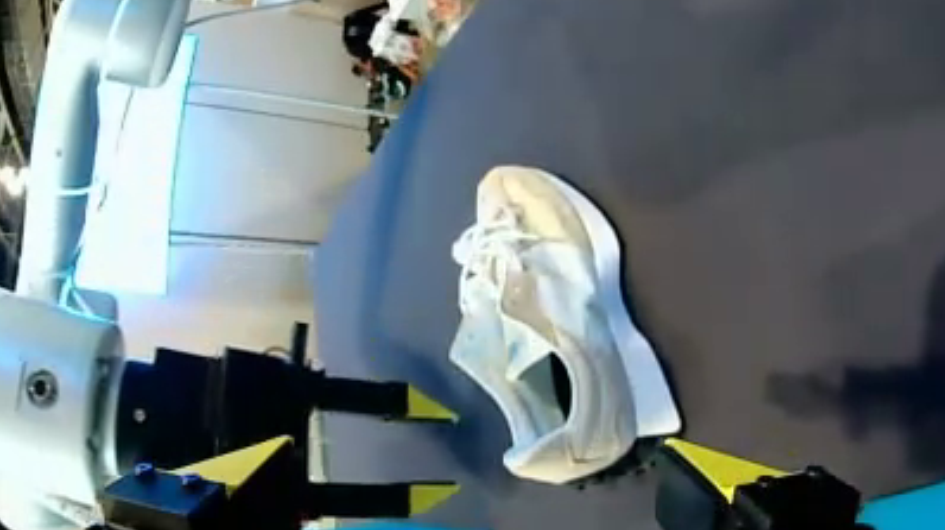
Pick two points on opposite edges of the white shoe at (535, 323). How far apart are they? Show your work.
Physical span ≈ 13.7 cm
Edge pixels: (449, 354), (619, 294)
Span in the image = √((619 − 449)² + (354 − 294)²) = 180 px
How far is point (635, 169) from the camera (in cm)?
38.5
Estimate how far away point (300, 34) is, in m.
2.76
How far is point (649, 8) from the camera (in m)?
0.37
